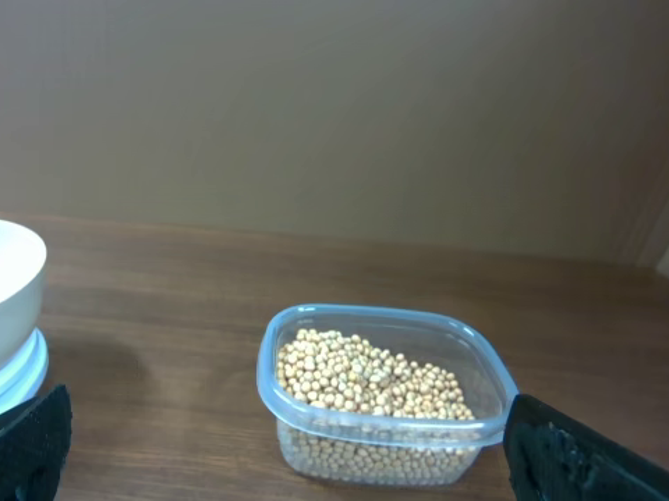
What's the distance to pixel (519, 368) from the camera position?

17.1 inches

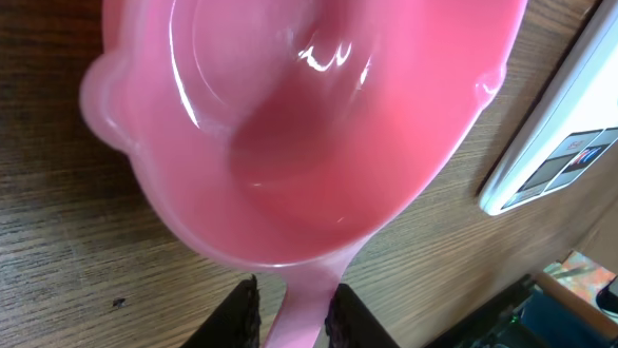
What's the distance to pixel (440, 347) from the camera position?

16.9 inches

